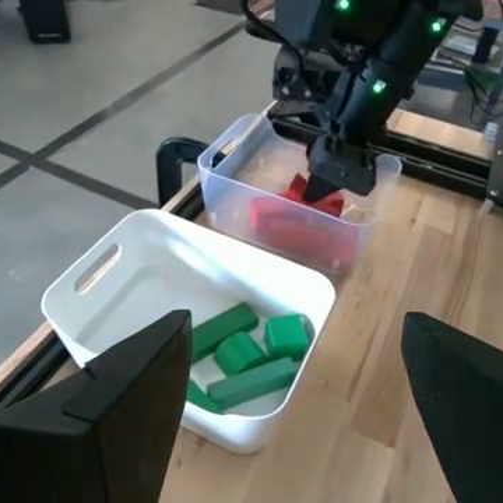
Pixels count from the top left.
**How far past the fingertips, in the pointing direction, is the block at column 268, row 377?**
8.1 inches or so.

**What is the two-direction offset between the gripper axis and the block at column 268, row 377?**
0.3 inches left and 6.2 inches down in the tool frame.

